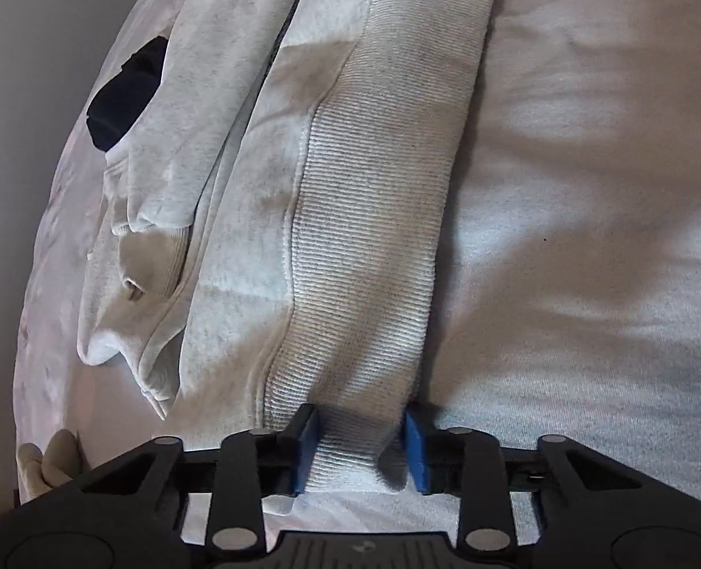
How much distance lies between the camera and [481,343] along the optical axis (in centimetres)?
13.9

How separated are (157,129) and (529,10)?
25.6 cm

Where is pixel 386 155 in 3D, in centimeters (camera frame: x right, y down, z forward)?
(1.3, -4.8, 15.4)

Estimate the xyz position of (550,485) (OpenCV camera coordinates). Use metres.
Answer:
(0.042, 0.041, 0.076)

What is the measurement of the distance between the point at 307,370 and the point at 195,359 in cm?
7.2

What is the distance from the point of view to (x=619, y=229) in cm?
11.6

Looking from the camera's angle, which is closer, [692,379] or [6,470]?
[692,379]

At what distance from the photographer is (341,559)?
5.5 centimetres

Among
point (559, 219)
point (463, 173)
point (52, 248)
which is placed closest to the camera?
point (559, 219)

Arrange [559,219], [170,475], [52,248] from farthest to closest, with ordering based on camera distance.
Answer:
[52,248] → [559,219] → [170,475]

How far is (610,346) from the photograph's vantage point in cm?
10.9

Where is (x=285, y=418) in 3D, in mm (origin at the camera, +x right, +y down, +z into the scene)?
(-23, 45, 141)

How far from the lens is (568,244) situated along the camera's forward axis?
12.6 centimetres

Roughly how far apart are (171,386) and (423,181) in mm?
193

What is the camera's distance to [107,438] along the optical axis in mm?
322

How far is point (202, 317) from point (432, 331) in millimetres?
103

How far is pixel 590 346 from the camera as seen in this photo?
11.2 centimetres

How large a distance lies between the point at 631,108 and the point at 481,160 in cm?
6.1

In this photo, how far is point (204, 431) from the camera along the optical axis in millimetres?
161

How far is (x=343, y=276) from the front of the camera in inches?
5.90

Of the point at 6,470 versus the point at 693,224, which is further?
the point at 6,470

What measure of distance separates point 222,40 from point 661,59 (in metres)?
0.28

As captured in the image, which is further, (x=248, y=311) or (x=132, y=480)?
(x=248, y=311)
